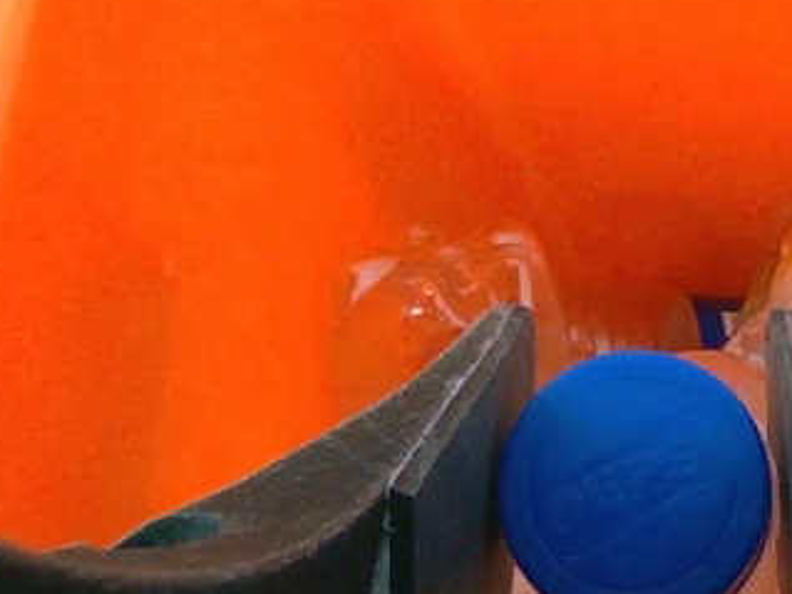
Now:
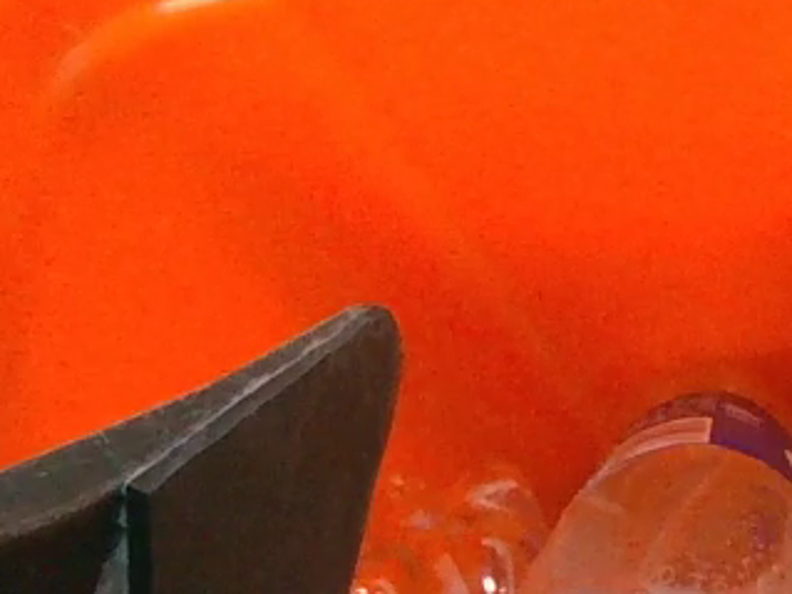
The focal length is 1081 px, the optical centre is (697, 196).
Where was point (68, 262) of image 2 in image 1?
[171, 20]
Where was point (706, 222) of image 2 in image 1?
[693, 52]
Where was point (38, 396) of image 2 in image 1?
[154, 126]
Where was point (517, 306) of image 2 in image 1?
[517, 126]
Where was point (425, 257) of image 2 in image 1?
[445, 69]
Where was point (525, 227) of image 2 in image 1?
[535, 46]
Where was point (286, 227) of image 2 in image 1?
[334, 24]
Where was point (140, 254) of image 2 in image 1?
[222, 26]
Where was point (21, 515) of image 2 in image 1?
on the gripper
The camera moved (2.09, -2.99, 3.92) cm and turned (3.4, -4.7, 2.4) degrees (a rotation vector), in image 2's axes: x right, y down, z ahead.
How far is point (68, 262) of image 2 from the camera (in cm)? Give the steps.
Same point in image 1: (171, 20)
Lens distortion: small
Corrected for the turn = (171, 20) rotated by (-3.4, 4.7, -2.4) degrees = (275, 110)
Disparity in x = 275 - 68 = 207 px
Pixels from centre = 275 - 697 = -422 px
Depth = (focal length · move right - pixels from centre · move ahead) / disparity = (1081 · 2.09 - (-422) · 3.92) / 207 = (2259.29 - (-1654.24)) / 207 = 3913.53 / 207 = 18.9 cm
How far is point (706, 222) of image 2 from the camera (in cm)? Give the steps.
Same point in image 1: (693, 52)
Lens distortion: small
Corrected for the turn = (693, 52) rotated by (-3.4, 4.7, -2.4) degrees = (777, 115)
Disparity in y = 115 - 222 = -107 px
Pixels from centre = 115 - 196 = -81 px
Depth = (focal length · move down - pixels from centre · move ahead) / disparity = (1081 · (-2.99) - (-81) · 3.92) / (-107) = (-3232.19 - (-317.52)) / (-107) = -2914.67 / (-107) = 27.2 cm
